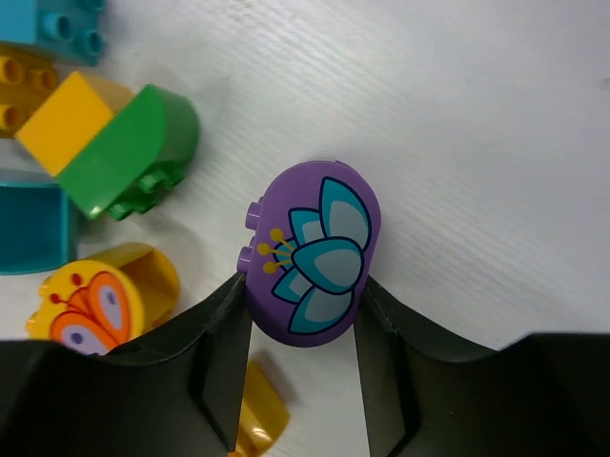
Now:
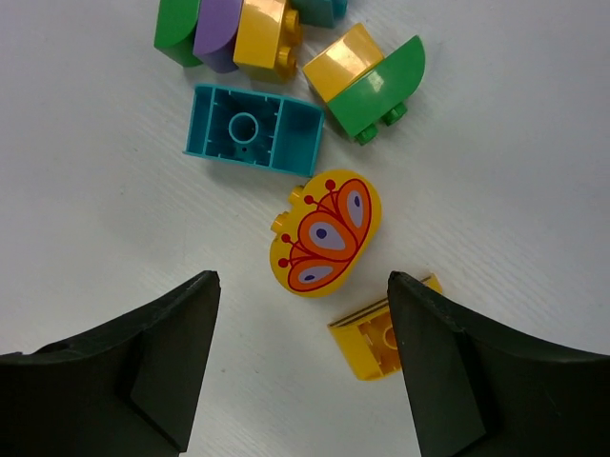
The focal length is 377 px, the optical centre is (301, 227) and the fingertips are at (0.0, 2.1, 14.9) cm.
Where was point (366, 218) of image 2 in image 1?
[125, 318]
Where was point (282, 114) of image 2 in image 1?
out of view
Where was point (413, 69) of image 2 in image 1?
[149, 129]
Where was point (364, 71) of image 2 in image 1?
[90, 136]
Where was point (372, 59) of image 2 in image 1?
[99, 119]
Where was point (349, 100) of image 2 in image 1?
[78, 175]
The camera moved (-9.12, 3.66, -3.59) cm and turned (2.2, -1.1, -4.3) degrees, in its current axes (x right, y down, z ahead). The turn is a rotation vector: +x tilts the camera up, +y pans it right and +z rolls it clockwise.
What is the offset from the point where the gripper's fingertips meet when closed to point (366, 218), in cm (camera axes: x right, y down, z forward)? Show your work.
Match in image 1: (125, 318)
Lens distortion: small
With the camera's turn undone = (125, 318) rotated by (-2.2, 1.1, 4.3) degrees = (125, 319)
Parallax in x = 125 − 366 = -241 px
Pixels from centre = 125 − 301 = -176 px
Depth = (focal length × move right − pixels from centre × move ahead) / parallax = (377 × (-9.12) − (-176) × (-3.59)) / (-241) = (-3438.24 − 631.84) / (-241) = -4070.08 / (-241) = 16.9 cm
Right of the camera = (x − centre x) × depth / focal length = (366 − 301) × 16.9 / 377 = 2.9 cm
Down from the camera = (y − centre y) × depth / focal length = (218 − 227) × 16.9 / 377 = -0.4 cm
From the fingertips = (right, down, depth) − fingertips = (2.9, -0.4, 16.9) − (0.0, 2.1, 14.9) = (2.9, -2.5, 2.0) cm
Would closing now pinch that exact spot? no
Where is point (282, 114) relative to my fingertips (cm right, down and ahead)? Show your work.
Match in image 1: out of view, so can't triangulate
Depth ≈ 15.7 cm
Right of the camera = (x − centre x) × depth / focal length = (282 − 301) × 15.7 / 377 = -0.8 cm
Down from the camera = (y − centre y) × depth / focal length = (114 − 227) × 15.7 / 377 = -4.7 cm
From the fingertips = (right, down, depth) − fingertips = (-0.8, -4.7, 15.7) − (0.0, 2.1, 14.9) = (-0.8, -6.8, 0.8) cm
Would closing now pinch that exact spot? no
